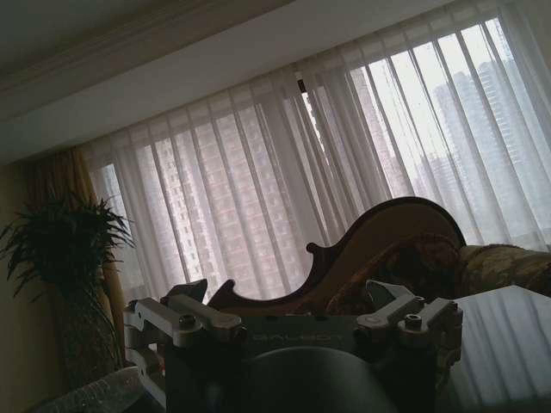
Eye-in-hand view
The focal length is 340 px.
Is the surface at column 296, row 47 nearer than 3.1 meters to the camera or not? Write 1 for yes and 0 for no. 1
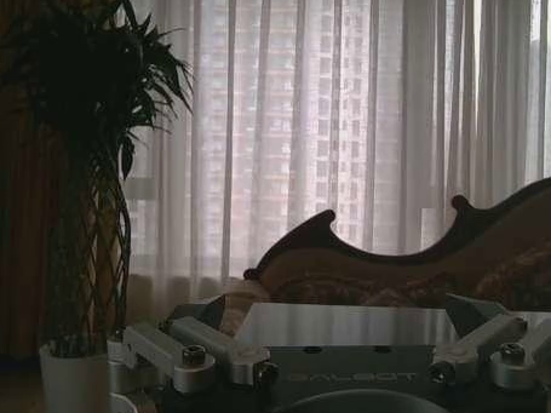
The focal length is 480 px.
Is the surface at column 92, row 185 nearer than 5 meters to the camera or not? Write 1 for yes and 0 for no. 1
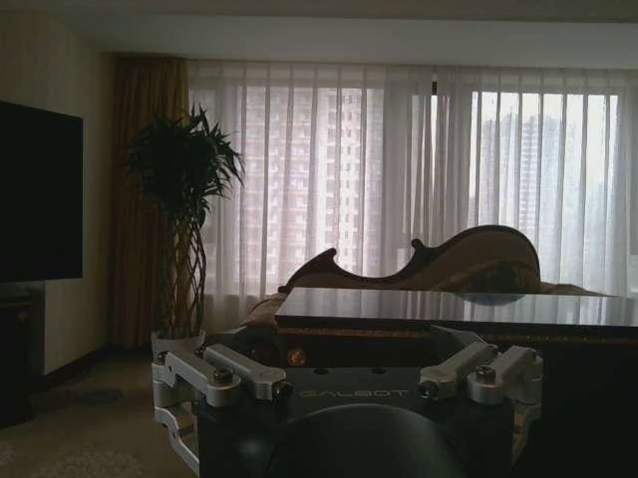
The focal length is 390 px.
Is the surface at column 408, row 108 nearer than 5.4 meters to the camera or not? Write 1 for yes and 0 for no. 1
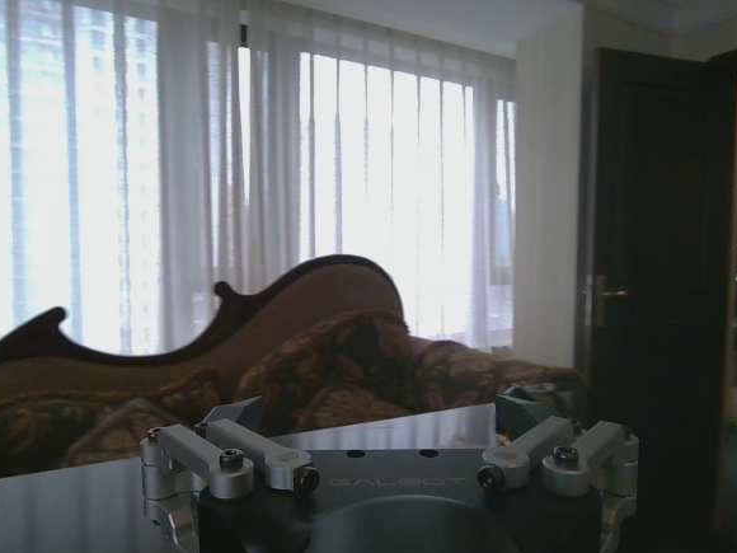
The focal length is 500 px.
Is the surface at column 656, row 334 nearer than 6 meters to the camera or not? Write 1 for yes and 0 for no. 1
